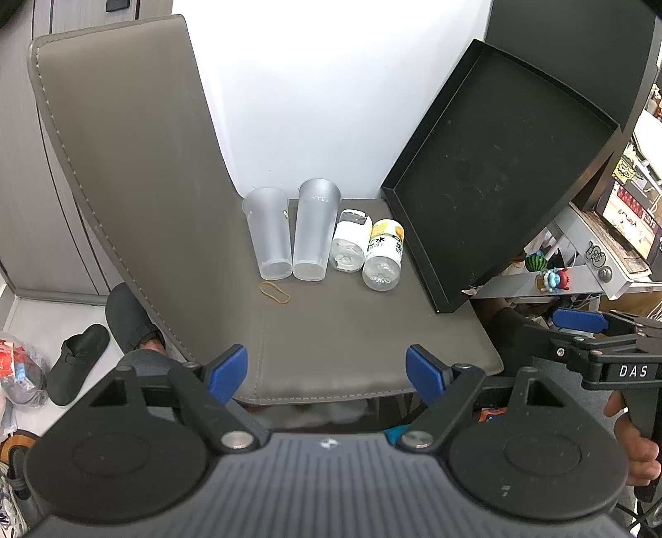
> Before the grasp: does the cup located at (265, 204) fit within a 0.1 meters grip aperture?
Yes.
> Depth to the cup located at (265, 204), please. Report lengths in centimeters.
Its depth is about 50.9 centimeters.
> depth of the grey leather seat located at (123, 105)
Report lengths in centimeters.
That's 17.0 centimeters.
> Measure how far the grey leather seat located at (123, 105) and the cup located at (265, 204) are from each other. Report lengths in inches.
About 13.5 inches, straight-line.
